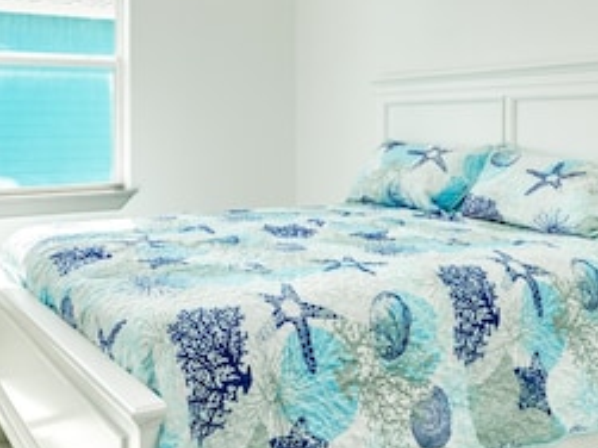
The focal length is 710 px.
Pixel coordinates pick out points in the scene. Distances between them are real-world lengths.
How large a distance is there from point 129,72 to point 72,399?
2.41 m

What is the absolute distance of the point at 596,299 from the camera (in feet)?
7.09

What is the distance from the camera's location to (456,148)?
3.15m

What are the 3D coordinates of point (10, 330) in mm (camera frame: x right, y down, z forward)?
(-880, 319, 2122)

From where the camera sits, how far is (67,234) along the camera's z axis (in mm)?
2318

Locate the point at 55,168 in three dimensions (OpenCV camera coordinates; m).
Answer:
(-1.28, -0.29, 3.56)

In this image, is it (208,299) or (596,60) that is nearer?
(208,299)

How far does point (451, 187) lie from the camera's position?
2.93 meters

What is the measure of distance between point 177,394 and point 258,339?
21cm

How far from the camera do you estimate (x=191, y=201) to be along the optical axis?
3.99m

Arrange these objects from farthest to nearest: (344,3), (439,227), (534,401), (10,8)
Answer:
(344,3) → (10,8) → (439,227) → (534,401)

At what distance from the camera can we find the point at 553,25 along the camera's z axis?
9.65 feet

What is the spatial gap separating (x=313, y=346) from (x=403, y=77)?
224 cm

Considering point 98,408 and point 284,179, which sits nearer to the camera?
point 98,408

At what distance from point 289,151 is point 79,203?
4.50 ft

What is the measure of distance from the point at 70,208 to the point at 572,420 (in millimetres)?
2484

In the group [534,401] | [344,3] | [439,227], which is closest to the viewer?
[534,401]

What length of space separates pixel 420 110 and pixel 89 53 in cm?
173

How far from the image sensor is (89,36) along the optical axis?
11.7 feet

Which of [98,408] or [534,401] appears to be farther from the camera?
[534,401]

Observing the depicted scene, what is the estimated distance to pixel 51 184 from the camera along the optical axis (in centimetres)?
356

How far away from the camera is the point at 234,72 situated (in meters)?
4.06

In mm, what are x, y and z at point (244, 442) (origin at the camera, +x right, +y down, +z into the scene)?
(-118, 419, 1472)
